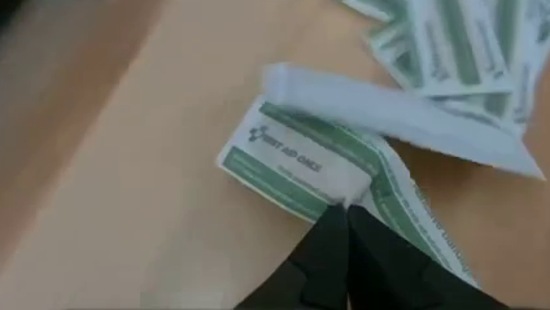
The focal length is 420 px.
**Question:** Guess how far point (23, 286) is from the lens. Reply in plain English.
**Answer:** 13.1 centimetres.

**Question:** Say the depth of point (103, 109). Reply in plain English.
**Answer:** 15.6 centimetres, roughly.

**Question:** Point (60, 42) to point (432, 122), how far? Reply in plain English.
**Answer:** Close to 14.2 centimetres.

